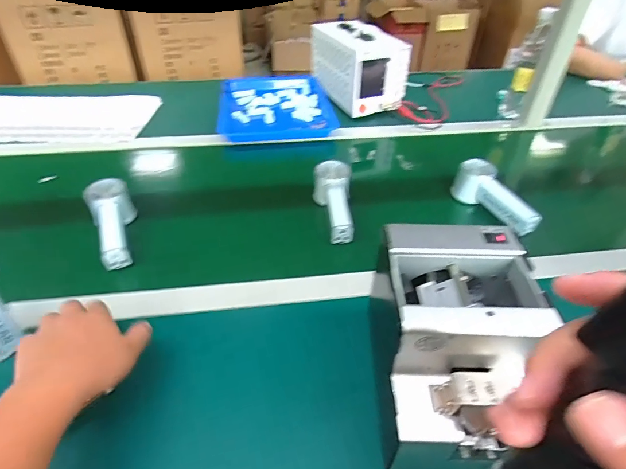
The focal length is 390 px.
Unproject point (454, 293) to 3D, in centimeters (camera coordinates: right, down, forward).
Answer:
(12.5, 5.2, 34.3)

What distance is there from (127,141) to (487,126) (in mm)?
873

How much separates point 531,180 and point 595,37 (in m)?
0.500

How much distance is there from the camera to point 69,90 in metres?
1.488

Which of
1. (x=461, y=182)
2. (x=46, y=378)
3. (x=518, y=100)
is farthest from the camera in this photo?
(x=518, y=100)

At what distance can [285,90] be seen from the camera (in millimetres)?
1057

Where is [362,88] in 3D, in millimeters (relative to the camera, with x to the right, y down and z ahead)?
(115, -339, 901)

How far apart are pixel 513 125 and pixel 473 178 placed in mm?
417

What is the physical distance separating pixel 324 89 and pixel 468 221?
0.573 m

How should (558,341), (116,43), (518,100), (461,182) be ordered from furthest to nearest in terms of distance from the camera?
(116,43) > (518,100) > (461,182) > (558,341)

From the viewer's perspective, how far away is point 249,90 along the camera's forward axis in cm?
104.6

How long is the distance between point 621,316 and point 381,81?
0.868m

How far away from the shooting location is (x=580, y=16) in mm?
795

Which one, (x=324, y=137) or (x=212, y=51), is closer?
(x=324, y=137)

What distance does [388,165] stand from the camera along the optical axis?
106.1 cm

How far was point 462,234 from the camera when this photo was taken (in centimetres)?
37.3

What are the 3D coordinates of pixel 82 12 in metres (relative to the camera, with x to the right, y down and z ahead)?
(-0.860, -0.832, 1.452)

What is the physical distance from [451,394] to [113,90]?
165.0 cm

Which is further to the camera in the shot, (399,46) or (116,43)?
(116,43)

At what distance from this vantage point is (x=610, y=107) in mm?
1112

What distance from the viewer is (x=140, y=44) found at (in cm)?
156.6

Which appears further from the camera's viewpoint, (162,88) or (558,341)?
(162,88)

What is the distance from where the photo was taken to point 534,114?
899 mm
